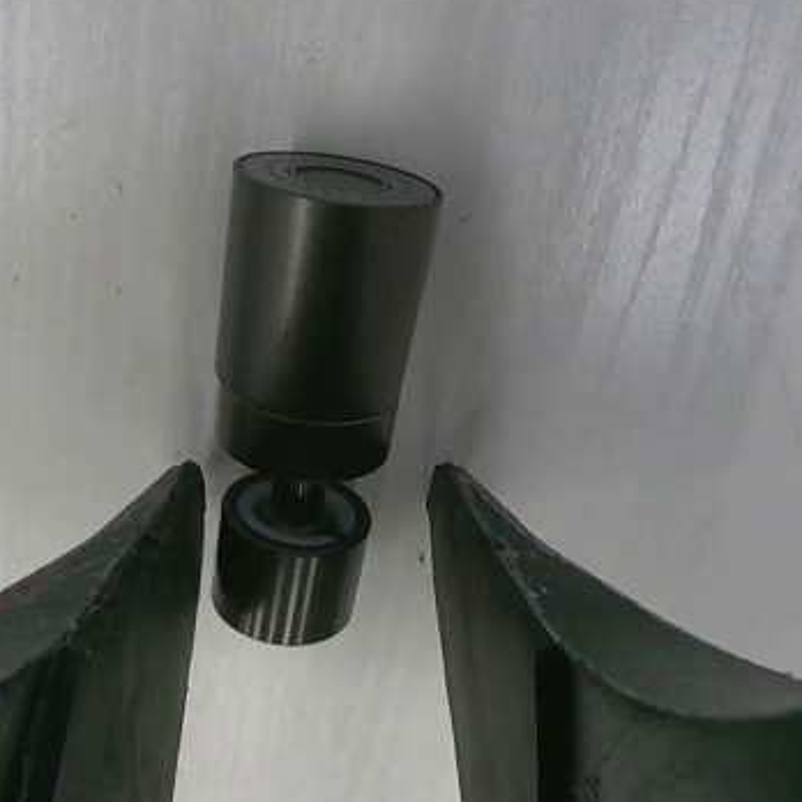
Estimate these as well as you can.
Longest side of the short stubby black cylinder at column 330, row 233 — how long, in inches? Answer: Estimated 1.8 inches.
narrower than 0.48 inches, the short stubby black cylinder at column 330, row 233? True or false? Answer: False.
